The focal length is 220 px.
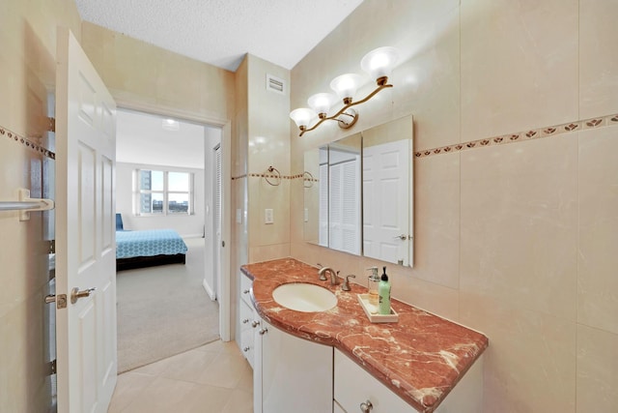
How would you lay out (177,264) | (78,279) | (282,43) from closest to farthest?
(78,279)
(282,43)
(177,264)

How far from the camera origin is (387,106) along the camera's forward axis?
4.13 feet

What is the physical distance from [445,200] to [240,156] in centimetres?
163

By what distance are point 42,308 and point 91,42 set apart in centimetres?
175

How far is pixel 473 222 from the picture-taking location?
0.93 meters

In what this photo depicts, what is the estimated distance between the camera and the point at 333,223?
1.63m

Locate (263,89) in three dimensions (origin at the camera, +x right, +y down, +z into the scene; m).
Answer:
(-0.40, -1.01, 1.94)

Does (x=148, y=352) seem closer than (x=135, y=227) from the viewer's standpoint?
Yes

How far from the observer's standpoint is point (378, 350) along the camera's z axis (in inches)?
30.9

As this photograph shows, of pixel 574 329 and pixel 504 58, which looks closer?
pixel 574 329

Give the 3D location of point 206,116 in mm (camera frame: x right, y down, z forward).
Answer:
(-923, -806, 2008)

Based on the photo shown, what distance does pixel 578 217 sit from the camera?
708 mm

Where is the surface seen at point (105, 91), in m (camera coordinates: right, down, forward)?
(-1.28, -0.72, 1.41)

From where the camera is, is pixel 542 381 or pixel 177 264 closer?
pixel 542 381

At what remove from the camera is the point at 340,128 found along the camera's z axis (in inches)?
62.2

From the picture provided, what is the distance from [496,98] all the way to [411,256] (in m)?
0.75

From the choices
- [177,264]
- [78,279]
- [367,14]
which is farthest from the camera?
[177,264]

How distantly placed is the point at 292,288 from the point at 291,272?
214mm

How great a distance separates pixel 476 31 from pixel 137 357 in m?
3.18

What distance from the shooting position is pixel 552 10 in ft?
2.47

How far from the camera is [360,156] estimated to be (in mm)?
1415

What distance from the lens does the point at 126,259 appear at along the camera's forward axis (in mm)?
4387

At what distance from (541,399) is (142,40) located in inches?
119
